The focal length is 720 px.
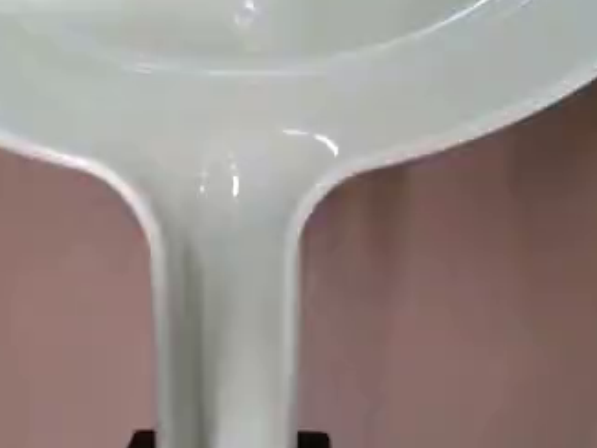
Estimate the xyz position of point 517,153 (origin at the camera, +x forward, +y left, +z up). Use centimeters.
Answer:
(25.8, -7.8, 2.5)

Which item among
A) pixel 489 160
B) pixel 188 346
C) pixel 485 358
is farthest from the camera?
pixel 485 358

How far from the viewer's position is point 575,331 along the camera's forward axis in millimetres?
278

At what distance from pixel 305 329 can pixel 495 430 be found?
3.50 inches

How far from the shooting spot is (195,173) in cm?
14.8

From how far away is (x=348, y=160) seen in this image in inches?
5.71

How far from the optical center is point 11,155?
0.888 ft

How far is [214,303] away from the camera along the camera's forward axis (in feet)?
0.468

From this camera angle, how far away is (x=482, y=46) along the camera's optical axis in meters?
0.158

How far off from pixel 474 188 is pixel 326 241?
58 mm

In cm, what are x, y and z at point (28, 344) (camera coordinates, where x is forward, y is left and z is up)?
(29.5, 11.4, -5.1)

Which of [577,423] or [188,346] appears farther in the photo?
[577,423]

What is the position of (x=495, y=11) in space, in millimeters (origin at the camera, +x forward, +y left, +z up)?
(164, -44, 48)

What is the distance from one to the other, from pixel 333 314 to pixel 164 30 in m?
0.144

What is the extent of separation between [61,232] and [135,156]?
0.479 feet

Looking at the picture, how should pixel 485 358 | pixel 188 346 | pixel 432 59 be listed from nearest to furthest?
pixel 188 346 → pixel 432 59 → pixel 485 358

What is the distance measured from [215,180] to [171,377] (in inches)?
1.60

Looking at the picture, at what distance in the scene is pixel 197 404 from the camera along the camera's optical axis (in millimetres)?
140

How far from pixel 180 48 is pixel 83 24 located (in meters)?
0.024

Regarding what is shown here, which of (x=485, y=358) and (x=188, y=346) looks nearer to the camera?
(x=188, y=346)

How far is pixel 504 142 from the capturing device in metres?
0.257

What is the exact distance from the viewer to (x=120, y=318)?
0.287 m

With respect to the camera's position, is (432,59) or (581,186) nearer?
(432,59)
